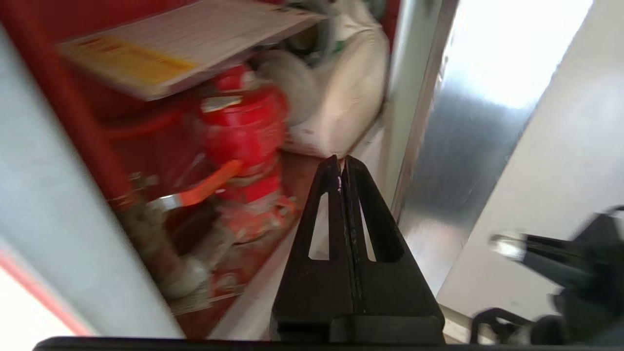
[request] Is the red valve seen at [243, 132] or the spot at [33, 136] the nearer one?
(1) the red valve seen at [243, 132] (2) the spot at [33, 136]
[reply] (2)
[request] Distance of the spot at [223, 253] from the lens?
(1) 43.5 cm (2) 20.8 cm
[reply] (1)
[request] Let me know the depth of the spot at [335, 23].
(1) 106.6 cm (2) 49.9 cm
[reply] (2)
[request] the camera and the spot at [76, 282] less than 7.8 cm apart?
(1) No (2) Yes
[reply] (1)
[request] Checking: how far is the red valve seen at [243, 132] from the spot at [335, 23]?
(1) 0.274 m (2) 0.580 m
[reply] (1)
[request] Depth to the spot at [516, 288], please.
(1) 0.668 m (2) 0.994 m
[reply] (2)
